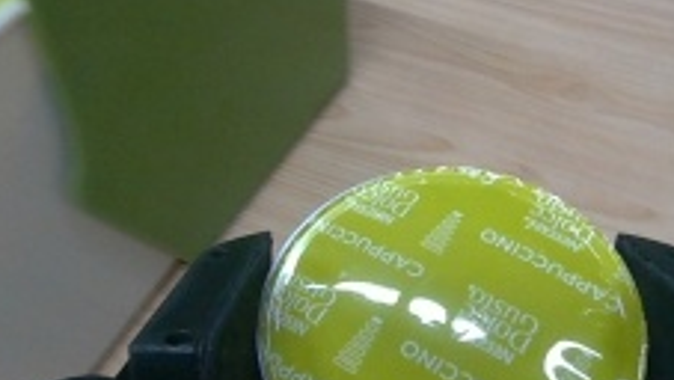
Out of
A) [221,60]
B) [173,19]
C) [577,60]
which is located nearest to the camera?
[173,19]

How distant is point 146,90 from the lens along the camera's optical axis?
7.05 inches

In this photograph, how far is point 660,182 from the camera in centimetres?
25.1

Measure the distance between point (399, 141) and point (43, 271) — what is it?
0.15 metres

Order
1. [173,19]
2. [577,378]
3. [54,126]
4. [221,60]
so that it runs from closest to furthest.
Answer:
[577,378], [54,126], [173,19], [221,60]

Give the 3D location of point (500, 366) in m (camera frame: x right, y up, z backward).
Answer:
(0.018, -0.020, -0.070)

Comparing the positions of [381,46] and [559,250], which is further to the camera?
[381,46]

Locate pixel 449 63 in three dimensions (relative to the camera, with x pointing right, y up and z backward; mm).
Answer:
(53, 59, -307)

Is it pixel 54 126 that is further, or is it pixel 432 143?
pixel 432 143

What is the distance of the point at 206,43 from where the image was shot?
195mm

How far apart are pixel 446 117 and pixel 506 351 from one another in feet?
0.72

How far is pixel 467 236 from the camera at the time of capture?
3.12 inches

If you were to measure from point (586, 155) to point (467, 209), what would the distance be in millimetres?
202

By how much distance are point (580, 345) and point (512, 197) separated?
0.82 inches

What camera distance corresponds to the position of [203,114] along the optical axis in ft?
0.67

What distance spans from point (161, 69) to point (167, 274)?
8.1 centimetres

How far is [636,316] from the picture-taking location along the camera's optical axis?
0.246ft

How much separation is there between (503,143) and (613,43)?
0.10 metres

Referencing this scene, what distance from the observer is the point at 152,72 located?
0.18 meters

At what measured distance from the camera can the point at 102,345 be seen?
204 millimetres

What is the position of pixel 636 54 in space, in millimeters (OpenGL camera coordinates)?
(143, 64, -307)

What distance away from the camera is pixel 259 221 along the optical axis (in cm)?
24.7

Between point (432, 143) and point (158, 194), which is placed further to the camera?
point (432, 143)
